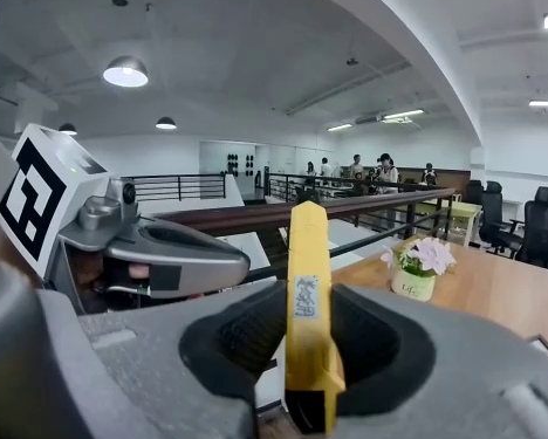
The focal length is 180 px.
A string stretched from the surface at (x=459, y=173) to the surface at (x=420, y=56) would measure four hundred sixty-two centimetres.
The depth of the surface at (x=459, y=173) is three hundred eighteen centimetres.
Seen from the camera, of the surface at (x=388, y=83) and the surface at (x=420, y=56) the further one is the surface at (x=388, y=83).
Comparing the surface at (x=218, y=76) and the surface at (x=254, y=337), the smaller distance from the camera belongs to the surface at (x=254, y=337).
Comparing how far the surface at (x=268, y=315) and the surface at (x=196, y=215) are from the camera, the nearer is the surface at (x=268, y=315).
